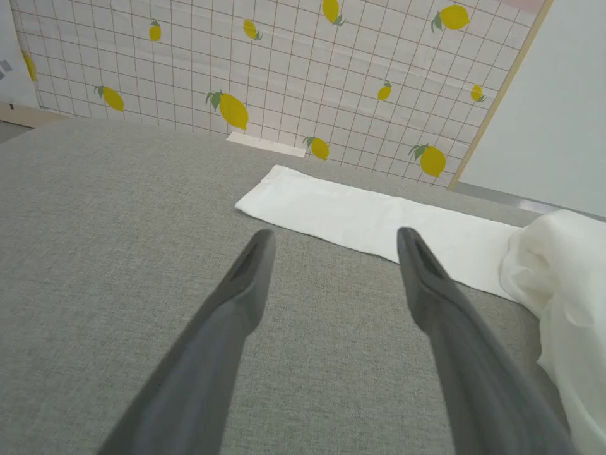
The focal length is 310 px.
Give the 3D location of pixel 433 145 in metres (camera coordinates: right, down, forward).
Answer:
(0.363, -0.230, 0.840)

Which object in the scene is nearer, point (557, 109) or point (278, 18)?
point (278, 18)

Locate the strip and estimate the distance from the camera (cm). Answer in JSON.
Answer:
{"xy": [363, 212], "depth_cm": 30.8}

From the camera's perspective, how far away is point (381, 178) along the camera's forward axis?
0.380 meters

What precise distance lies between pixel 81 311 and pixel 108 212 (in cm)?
9.3

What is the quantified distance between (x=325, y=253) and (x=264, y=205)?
75 millimetres

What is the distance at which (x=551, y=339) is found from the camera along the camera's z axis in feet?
0.673

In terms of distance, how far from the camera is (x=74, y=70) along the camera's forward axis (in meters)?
0.824

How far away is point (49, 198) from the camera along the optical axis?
25.4 centimetres

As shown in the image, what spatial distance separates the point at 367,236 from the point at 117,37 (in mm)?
850

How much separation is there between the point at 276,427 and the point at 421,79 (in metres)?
0.808

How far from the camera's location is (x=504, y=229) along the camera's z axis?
1.111ft

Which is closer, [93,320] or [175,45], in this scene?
[93,320]

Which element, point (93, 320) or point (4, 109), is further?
point (4, 109)

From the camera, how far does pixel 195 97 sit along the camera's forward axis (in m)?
0.837

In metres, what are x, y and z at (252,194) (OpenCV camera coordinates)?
(-0.048, -0.032, 0.299)

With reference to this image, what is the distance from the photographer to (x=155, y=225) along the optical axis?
24.8 centimetres

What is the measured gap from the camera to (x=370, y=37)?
2.301 feet
